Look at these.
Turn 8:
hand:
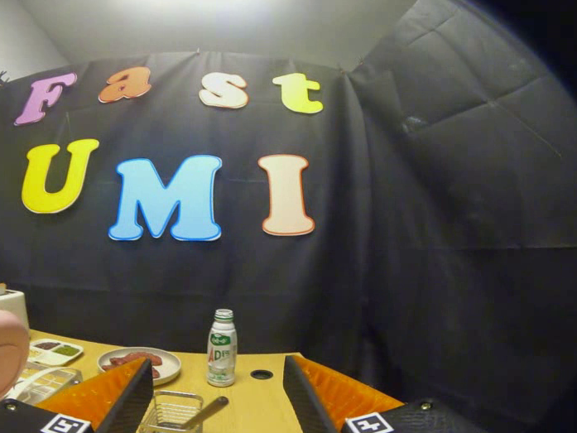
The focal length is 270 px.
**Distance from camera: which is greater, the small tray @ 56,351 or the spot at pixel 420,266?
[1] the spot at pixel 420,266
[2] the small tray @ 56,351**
[1] the spot at pixel 420,266

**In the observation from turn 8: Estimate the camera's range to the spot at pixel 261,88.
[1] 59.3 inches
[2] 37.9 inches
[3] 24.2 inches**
[2] 37.9 inches

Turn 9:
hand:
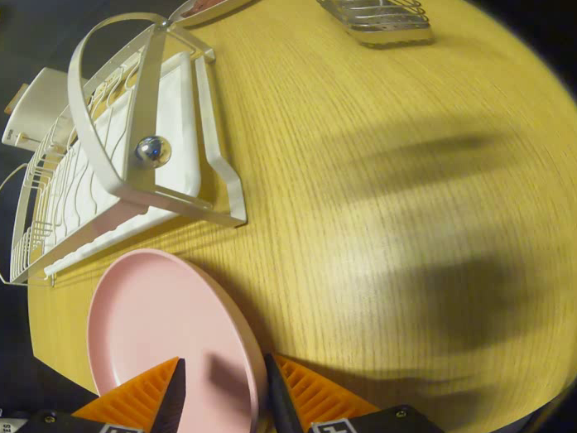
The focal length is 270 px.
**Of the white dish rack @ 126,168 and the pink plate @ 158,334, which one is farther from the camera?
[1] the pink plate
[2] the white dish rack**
[1] the pink plate

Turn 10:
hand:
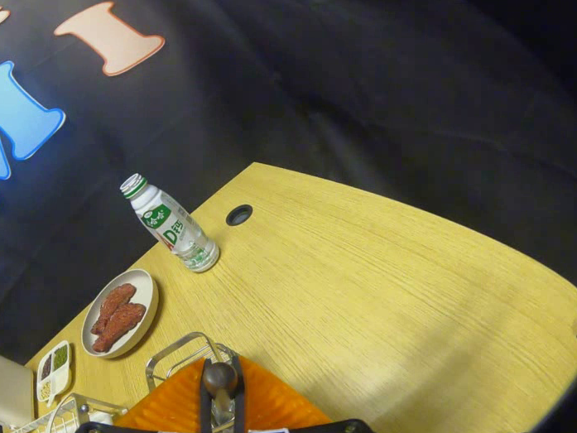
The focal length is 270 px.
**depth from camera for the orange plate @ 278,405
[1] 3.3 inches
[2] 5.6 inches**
[1] 3.3 inches

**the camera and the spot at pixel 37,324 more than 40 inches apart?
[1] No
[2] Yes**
[1] No

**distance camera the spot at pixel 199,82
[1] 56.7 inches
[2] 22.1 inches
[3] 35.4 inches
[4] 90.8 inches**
[2] 22.1 inches

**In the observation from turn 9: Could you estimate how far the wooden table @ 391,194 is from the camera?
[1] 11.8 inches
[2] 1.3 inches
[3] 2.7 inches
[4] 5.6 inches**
[4] 5.6 inches

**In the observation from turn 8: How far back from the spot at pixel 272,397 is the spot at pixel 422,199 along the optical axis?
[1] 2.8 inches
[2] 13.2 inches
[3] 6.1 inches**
[2] 13.2 inches

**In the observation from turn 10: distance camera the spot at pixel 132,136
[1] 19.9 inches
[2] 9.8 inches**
[1] 19.9 inches

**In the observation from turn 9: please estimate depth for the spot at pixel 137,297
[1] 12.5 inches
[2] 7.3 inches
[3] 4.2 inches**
[2] 7.3 inches

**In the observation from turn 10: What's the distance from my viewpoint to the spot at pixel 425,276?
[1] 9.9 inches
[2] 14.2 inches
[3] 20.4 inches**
[1] 9.9 inches

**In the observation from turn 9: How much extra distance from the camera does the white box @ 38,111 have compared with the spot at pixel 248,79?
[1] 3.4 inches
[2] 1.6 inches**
[1] 3.4 inches

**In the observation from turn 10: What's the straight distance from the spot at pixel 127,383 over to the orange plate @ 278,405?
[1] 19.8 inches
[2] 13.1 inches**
[2] 13.1 inches

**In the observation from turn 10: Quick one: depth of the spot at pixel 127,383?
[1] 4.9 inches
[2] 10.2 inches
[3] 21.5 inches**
[2] 10.2 inches

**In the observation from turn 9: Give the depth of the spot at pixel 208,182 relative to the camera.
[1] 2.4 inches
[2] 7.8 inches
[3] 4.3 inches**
[2] 7.8 inches

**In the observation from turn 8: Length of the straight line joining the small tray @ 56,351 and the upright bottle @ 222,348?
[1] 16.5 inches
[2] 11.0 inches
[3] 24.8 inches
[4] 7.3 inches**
[1] 16.5 inches

